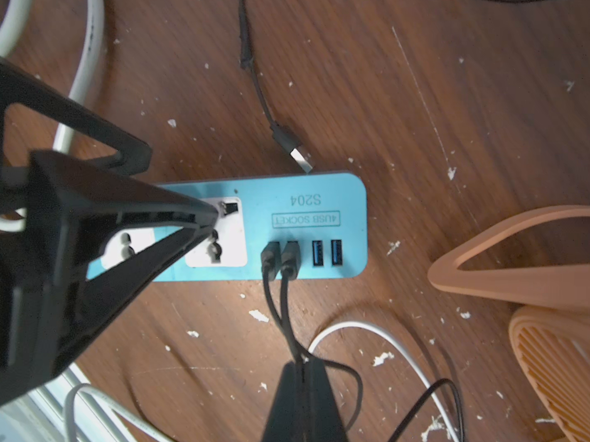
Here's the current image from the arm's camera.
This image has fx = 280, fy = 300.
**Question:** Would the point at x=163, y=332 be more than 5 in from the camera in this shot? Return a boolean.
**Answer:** True

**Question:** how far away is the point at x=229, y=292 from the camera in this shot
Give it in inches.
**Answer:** 7.2

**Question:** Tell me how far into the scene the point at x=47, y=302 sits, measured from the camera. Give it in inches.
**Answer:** 2.9

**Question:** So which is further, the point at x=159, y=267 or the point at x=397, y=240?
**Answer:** point at x=397, y=240

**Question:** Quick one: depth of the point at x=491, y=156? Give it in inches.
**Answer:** 6.1

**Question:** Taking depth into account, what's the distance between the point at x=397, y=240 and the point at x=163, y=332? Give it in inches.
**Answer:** 6.6

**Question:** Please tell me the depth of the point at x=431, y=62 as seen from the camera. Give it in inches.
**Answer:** 5.9

